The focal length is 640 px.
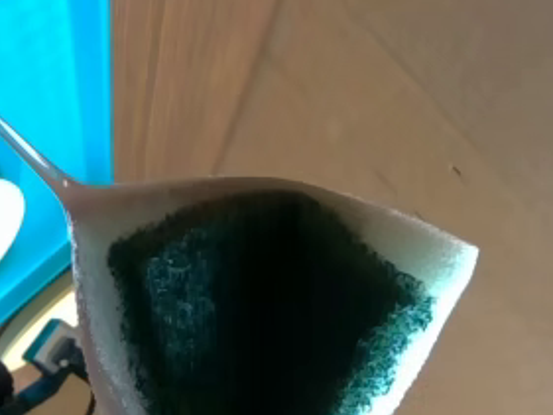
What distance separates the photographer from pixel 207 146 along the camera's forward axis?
77.8 cm

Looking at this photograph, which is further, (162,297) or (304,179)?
(304,179)

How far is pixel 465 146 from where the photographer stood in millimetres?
546

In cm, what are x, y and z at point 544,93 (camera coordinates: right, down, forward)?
(18.5, -7.8, 46.2)

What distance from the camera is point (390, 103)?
22.80 inches

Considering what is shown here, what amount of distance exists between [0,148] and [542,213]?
411 millimetres

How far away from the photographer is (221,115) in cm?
72.3

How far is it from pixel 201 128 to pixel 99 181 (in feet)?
0.616

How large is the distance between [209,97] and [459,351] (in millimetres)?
411

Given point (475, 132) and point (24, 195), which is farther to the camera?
point (475, 132)

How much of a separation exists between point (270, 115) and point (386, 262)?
0.652m

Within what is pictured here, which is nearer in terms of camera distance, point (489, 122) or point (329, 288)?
point (329, 288)

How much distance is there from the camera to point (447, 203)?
0.605 m

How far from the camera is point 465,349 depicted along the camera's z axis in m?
0.742

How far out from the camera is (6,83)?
0.345 meters

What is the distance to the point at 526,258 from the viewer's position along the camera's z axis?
0.574m

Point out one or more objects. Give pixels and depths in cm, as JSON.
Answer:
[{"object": "green-and-white sponge", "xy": [260, 331], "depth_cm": 8.4}]

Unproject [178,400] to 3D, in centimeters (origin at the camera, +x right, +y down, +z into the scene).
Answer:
(-1.2, 2.4, 7.7)
